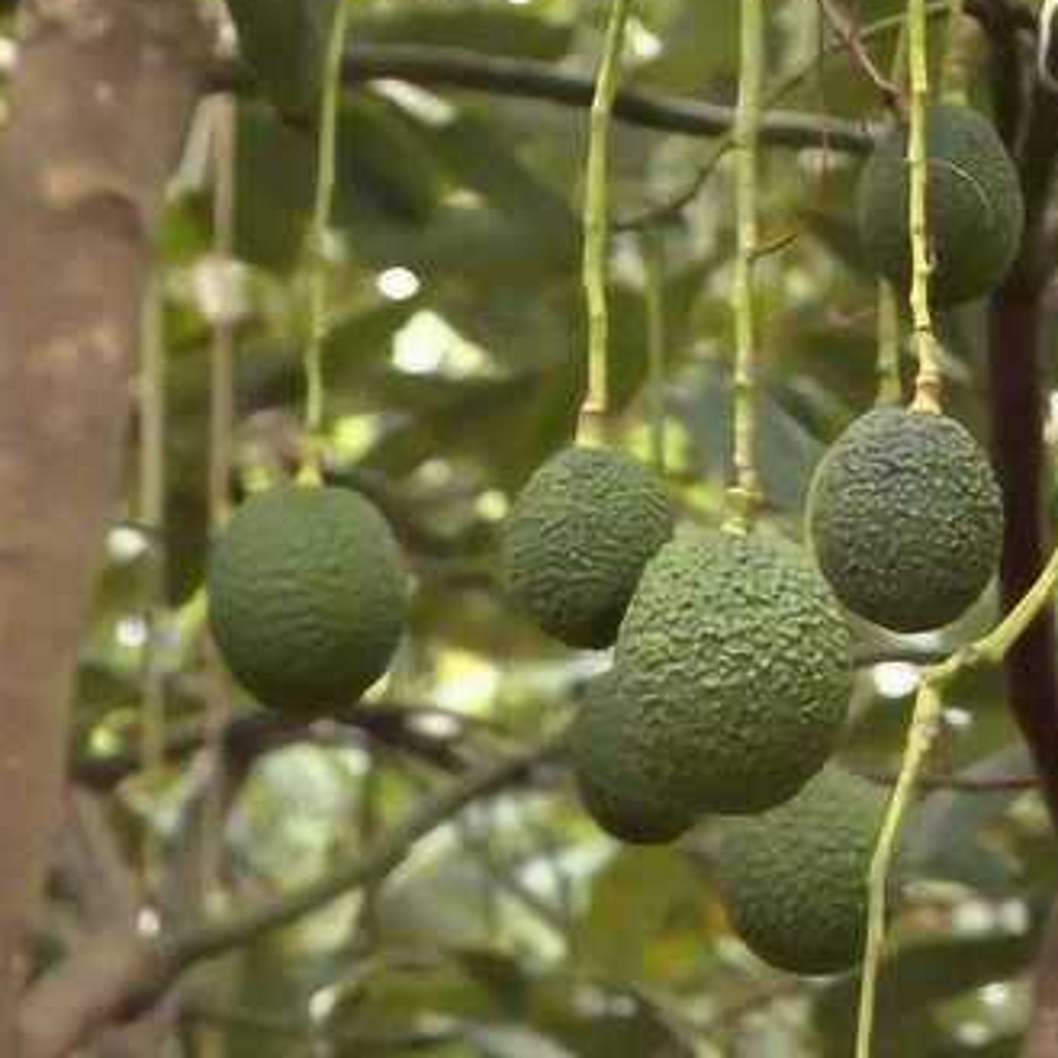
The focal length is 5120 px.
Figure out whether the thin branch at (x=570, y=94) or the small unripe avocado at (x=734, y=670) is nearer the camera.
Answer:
The small unripe avocado.
